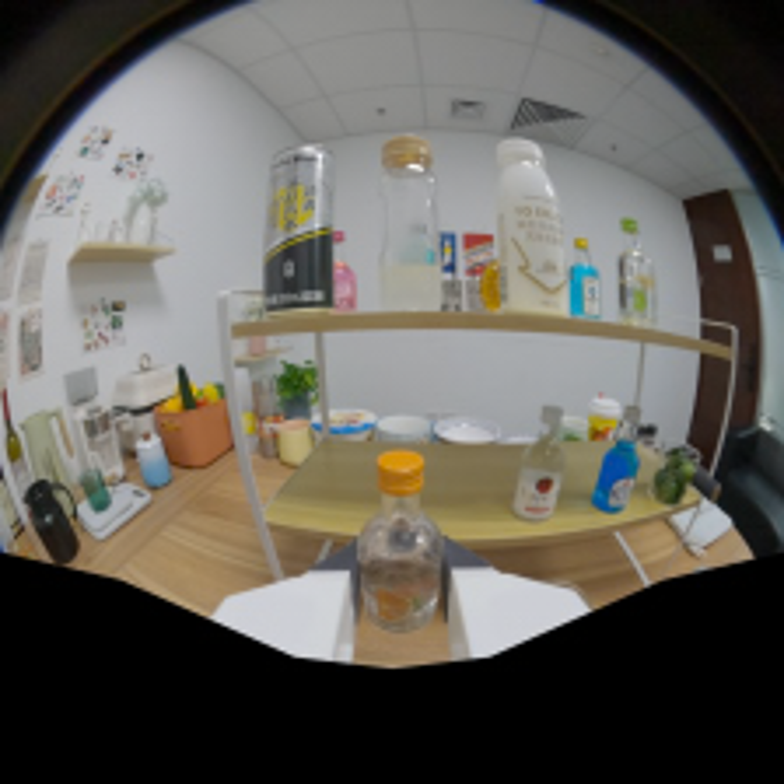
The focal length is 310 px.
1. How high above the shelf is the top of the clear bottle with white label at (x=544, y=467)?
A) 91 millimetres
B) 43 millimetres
A)
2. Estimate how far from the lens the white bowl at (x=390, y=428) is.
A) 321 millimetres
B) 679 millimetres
B)
